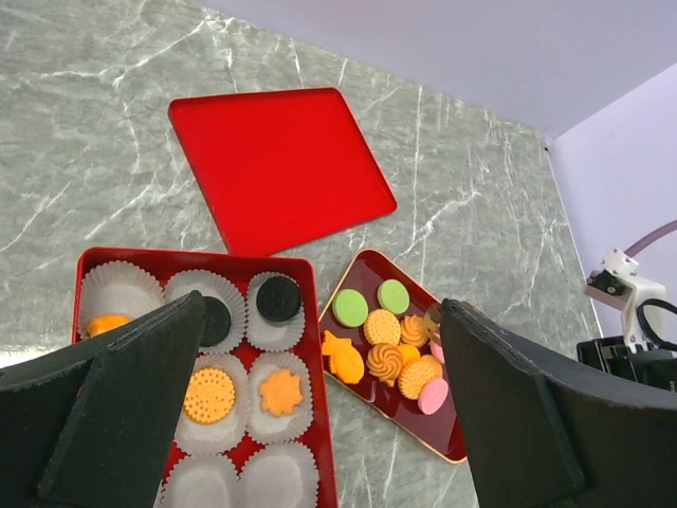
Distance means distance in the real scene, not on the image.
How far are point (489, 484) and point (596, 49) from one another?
801 millimetres

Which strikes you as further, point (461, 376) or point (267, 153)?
point (267, 153)

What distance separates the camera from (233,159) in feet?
1.564

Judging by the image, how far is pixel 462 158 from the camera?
2.288ft

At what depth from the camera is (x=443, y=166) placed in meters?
0.665

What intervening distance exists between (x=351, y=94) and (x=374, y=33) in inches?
3.79

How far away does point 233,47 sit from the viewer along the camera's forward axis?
0.532m

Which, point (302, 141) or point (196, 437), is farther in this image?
point (302, 141)

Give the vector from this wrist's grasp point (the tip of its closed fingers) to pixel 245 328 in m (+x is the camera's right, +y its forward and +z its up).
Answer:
(-0.081, 0.247, -0.051)

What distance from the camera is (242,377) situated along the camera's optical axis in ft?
1.238

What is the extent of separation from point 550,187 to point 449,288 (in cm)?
39.8

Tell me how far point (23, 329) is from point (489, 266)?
0.578 m

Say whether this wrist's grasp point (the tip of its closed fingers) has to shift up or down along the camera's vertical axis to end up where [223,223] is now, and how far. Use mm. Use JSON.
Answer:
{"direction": "up", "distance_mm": 53}

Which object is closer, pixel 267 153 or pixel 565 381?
pixel 565 381

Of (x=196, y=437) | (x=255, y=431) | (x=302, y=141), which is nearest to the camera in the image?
(x=196, y=437)

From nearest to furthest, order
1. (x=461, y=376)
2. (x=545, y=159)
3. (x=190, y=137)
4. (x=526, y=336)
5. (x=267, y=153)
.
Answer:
(x=461, y=376), (x=190, y=137), (x=267, y=153), (x=526, y=336), (x=545, y=159)

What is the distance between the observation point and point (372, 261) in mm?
513

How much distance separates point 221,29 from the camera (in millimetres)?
534

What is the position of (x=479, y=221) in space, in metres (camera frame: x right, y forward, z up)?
(0.229, 0.662, 0.056)

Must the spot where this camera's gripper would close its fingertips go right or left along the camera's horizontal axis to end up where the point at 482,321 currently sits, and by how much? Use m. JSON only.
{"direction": "right", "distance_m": 0.047}

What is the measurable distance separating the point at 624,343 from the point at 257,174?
395 mm

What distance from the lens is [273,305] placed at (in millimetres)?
416

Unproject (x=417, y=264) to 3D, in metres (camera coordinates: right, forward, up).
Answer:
(0.109, 0.564, -0.010)

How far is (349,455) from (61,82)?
0.477 metres

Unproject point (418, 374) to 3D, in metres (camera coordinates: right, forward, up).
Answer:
(0.092, 0.468, -0.133)

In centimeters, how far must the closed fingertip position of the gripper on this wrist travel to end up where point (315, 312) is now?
25.3

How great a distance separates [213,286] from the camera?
39.7cm
